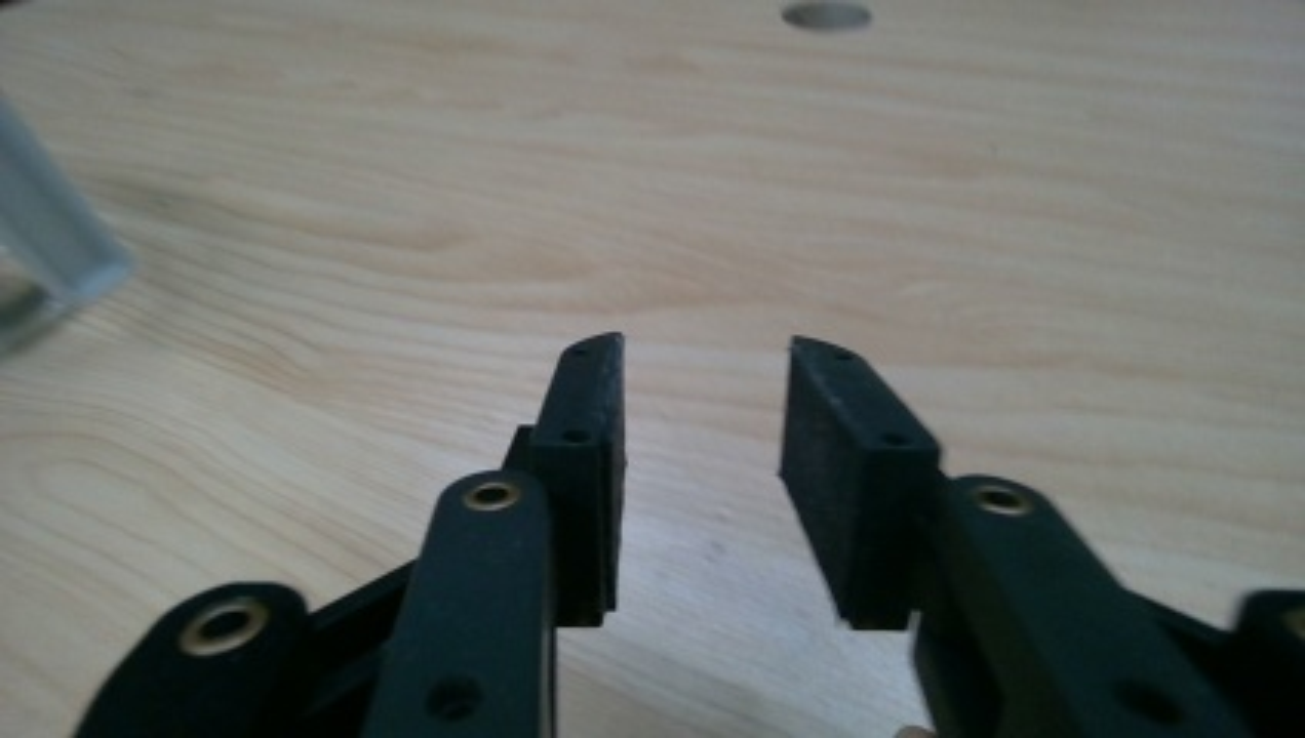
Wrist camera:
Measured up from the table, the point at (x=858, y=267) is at 0.0 cm.
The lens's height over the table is 14.4 cm.
